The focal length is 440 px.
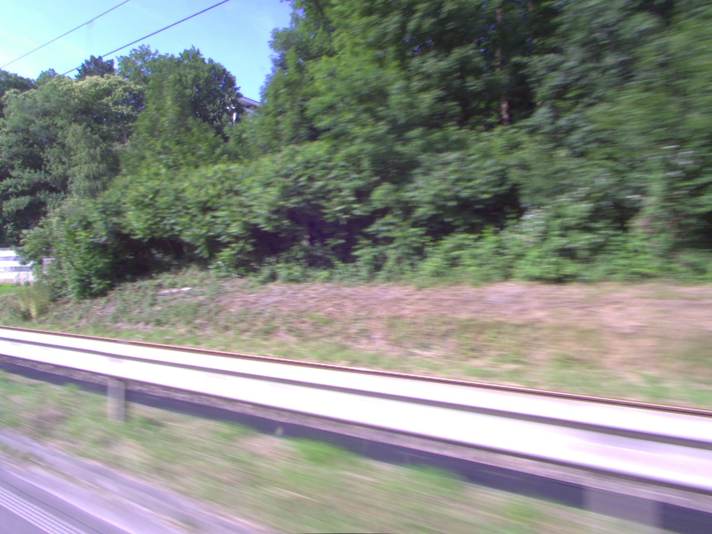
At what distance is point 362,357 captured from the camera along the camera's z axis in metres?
11.1

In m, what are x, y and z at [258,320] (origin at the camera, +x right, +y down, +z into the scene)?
(-3.27, 1.73, 14.46)

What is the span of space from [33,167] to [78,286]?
57.8m

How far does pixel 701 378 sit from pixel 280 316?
1076cm

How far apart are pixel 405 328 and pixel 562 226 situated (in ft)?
16.7

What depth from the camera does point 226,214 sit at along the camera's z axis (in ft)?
53.7

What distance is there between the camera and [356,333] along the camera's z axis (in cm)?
1233

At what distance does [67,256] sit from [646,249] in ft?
74.8

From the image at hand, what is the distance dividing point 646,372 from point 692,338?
1208 millimetres

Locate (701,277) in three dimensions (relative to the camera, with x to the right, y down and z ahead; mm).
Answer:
(8378, 257, 10872)

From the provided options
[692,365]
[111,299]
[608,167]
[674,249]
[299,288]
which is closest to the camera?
[692,365]

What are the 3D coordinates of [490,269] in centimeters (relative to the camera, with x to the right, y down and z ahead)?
(400, 8, 1319)

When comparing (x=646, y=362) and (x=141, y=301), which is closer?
(x=646, y=362)

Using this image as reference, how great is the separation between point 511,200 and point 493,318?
21.0ft

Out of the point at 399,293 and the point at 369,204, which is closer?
the point at 399,293

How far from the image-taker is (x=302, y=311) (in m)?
14.0

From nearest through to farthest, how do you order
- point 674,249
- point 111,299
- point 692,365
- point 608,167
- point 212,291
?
1. point 692,365
2. point 674,249
3. point 608,167
4. point 212,291
5. point 111,299

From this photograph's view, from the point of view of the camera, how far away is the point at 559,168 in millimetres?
11733

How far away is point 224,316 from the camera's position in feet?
50.2

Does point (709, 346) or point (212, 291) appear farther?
point (212, 291)

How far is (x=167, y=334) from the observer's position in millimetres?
15177

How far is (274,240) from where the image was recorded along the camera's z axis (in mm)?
18495

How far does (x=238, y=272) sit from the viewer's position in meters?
17.9
